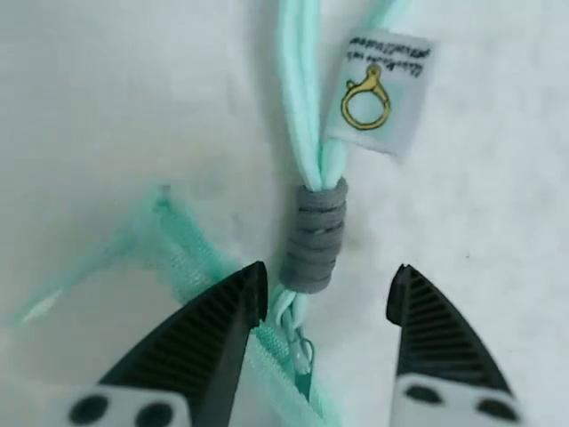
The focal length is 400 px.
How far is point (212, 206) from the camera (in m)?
0.15
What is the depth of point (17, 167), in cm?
14.1
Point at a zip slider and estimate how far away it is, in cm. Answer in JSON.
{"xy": [302, 357], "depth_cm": 16.0}
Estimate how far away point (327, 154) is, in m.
0.14
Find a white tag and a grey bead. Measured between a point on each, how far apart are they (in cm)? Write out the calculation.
White tag: at (378, 93), depth ≈ 12.8 cm
Grey bead: at (316, 235), depth ≈ 14.2 cm
Gap across the image ≈ 5.0 cm
Depth gap = 14.2 - 12.8 = 1.4 cm
Distance = sqrt(gap across the image^2 + depth gap^2) = sqrt(5.0^2 + 1.4^2) = 5.2 cm
